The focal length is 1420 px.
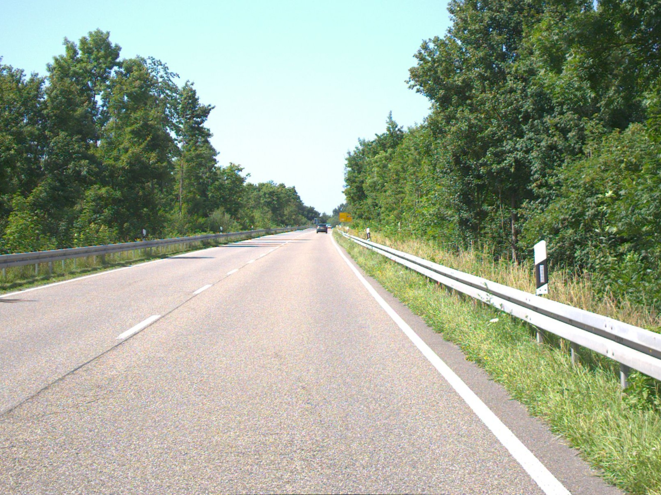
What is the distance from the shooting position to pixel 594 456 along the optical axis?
9.08 m

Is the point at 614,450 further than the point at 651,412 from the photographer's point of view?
No

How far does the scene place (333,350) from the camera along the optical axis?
17.3m

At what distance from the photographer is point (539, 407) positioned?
37.0 feet

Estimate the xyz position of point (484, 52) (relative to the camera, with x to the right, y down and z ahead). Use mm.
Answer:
(4723, -5964, 43413)

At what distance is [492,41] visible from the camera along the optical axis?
44.2m

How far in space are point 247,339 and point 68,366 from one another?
389 cm

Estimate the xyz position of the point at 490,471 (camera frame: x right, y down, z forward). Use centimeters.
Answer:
(100, 139, 883)

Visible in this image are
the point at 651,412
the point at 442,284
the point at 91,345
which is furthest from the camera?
the point at 442,284

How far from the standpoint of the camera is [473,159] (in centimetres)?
4935

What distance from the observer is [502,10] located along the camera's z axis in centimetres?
4458

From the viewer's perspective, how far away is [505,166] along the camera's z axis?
43124 mm

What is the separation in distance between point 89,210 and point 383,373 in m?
58.8

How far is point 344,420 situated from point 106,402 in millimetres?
2192

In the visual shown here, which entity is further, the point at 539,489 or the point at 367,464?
the point at 367,464

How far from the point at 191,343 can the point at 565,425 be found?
28.2 ft

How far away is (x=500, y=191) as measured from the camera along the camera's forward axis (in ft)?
166

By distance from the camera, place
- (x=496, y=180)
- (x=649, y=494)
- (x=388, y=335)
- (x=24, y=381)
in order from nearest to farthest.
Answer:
(x=649, y=494) < (x=24, y=381) < (x=388, y=335) < (x=496, y=180)

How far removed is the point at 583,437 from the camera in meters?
9.61

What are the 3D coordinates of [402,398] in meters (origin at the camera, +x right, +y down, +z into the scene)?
(0.63, 1.32, 12.44)

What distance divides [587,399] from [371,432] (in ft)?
5.31

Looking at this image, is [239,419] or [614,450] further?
[239,419]

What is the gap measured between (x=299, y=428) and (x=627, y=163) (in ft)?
80.0
